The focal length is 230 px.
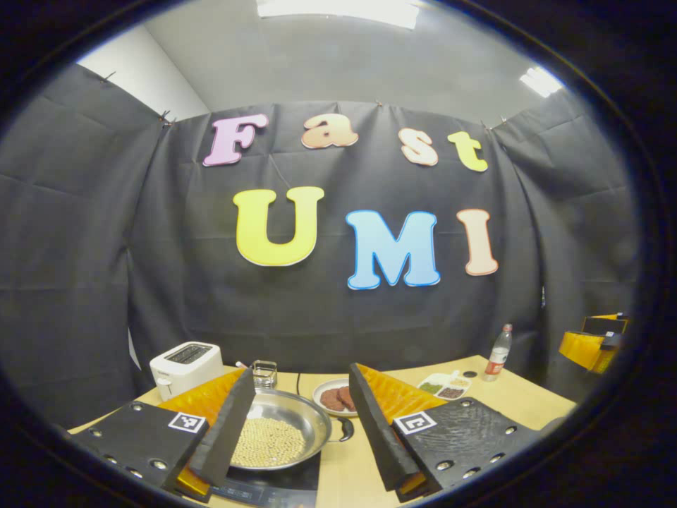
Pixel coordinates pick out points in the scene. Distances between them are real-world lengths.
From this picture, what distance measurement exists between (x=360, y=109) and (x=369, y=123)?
0.160 m

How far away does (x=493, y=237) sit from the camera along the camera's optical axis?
90.5 cm

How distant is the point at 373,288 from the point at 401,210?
37.2cm

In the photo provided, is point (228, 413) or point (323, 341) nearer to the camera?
point (228, 413)

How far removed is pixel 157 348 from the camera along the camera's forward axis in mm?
649

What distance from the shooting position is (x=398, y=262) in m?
0.844

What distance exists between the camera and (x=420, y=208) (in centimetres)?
89.2

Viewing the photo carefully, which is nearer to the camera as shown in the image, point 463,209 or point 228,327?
point 228,327

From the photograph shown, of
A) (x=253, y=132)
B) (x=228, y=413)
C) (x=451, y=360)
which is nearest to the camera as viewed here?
(x=228, y=413)

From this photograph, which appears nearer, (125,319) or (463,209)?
(125,319)

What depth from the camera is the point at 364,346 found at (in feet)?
2.592

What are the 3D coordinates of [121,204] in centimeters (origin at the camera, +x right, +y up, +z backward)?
(-91.9, 26.1, -61.2)

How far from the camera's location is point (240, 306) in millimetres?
749

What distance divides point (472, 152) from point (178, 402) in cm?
146.6

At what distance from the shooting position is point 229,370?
2.204 ft

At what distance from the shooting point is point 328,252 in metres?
0.817

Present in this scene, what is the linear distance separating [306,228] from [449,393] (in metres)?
0.806

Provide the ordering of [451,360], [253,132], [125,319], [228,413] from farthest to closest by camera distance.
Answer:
[253,132]
[451,360]
[125,319]
[228,413]

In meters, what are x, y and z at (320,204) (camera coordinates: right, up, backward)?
(-0.065, 0.217, -0.845)

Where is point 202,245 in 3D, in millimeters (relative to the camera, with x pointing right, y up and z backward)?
(-524, 39, -757)

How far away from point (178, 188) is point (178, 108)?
1.594 m

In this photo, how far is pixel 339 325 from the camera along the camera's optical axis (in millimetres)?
791

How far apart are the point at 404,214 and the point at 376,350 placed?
2.019 ft
